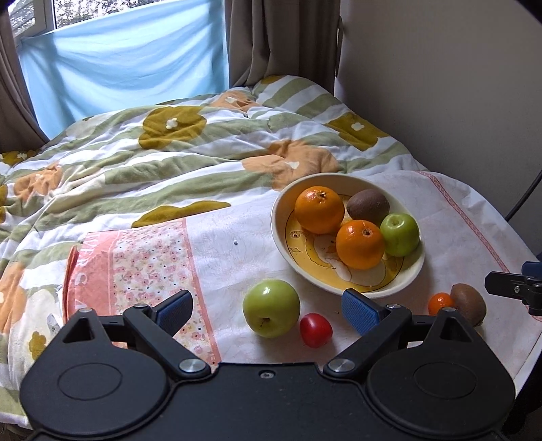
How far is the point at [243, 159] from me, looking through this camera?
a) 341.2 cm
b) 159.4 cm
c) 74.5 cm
c
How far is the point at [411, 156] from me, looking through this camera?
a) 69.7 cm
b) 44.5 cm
a
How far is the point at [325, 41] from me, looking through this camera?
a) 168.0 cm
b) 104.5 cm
b
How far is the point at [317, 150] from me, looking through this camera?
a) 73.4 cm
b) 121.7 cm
a
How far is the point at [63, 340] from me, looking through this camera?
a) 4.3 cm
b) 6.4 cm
b
